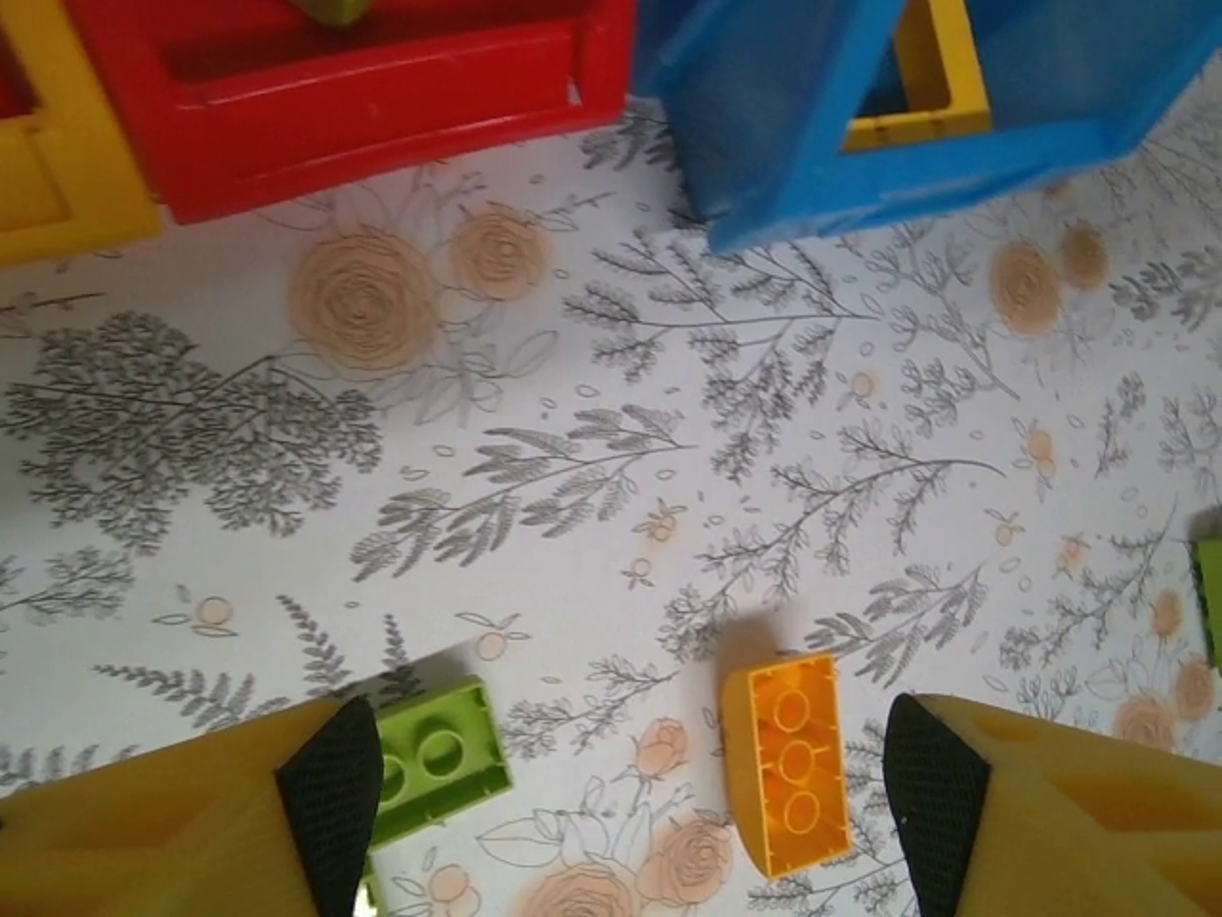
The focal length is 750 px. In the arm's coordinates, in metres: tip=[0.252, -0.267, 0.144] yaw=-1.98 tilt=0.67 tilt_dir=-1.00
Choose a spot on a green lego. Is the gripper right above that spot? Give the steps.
Green lego: pixel (443, 759)
Spot straight below the gripper: (447, 619)
Offset right in the picture ≈ -0.003 m
Offset up in the picture ≈ -0.036 m
Picture right, in the arm's axes = (cos(yaw), sin(yaw)) = (cos(-1.98), sin(-1.98)) = (-0.398, -0.917)
Picture up, in the arm's axes = (-sin(yaw), cos(yaw)) = (0.917, -0.398)
Move = offset right × picture right + offset up × picture up = -0.003 × (-0.398, -0.917) + (-0.036) × (0.917, -0.398) = (-0.032, 0.017) m
Goal = tip + move = (0.252, -0.267) + (-0.032, 0.017) = (0.220, -0.250) m
Distance to move = √((-0.032)² + 0.017²) = 0.036 m
Lined up (within 0.02 m)? 0.036 ≥ 0.02, so no
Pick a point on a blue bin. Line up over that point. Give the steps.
Blue bin: pixel (760, 85)
Spot straight below the gripper: (447, 619)
Offset right in the picture ≈ 0.068 m
Offset up in the picture ≈ 0.138 m
Picture right, in the arm's axes = (cos(yaw), sin(yaw)) = (cos(-1.98), sin(-1.98)) = (-0.398, -0.917)
Picture up, in the arm's axes = (-sin(yaw), cos(yaw)) = (0.917, -0.398)
Move = offset right × picture right + offset up × picture up = 0.068 × (-0.398, -0.917) + 0.138 × (0.917, -0.398) = (0.099, -0.117) m
Goal = tip + move = (0.252, -0.267) + (0.099, -0.117) = (0.351, -0.384) m
Distance to move = √(0.099² + (-0.117)²) = 0.153 m
Already lined up (within 0.02 m)? 0.153 ≥ 0.02, so no
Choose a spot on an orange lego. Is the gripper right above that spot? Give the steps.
Orange lego: pixel (778, 707)
Spot straight below the gripper: (447, 619)
Offset right in the picture ≈ 0.099 m
Offset up in the picture ≈ -0.031 m
Picture right, in the arm's axes = (cos(yaw), sin(yaw)) = (cos(-1.98), sin(-1.98)) = (-0.398, -0.917)
Picture up, in the arm's axes = (-sin(yaw), cos(yaw)) = (0.917, -0.398)
Move = offset right × picture right + offset up × picture up = 0.099 × (-0.398, -0.917) + (-0.031) × (0.917, -0.398) = (-0.068, -0.078) m
Goal = tip + move = (0.252, -0.267) + (-0.068, -0.078) = (0.184, -0.345) m
Distance to move = √((-0.068)² + (-0.078)²) = 0.103 m
Lined up (within 0.02 m)? 0.103 ≥ 0.02, so no
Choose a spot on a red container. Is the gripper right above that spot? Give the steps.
Red container: pixel (252, 106)
Spot straight below the gripper: (447, 619)
Offset right in the picture ≈ -0.051 m
Offset up in the picture ≈ 0.117 m
Picture right, in the arm's axes = (cos(yaw), sin(yaw)) = (cos(-1.98), sin(-1.98)) = (-0.398, -0.917)
Picture up, in the arm's axes = (-sin(yaw), cos(yaw)) = (0.917, -0.398)
Move = offset right × picture right + offset up × picture up = -0.051 × (-0.398, -0.917) + 0.117 × (0.917, -0.398) = (0.128, 0.000) m
Goal = tip + move = (0.252, -0.267) + (0.128, 0.000) = (0.380, -0.267) m
Distance to move = √(0.128² + 0.000²) = 0.128 m
Lined up (within 0.02 m)? 0.128 ≥ 0.02, so no
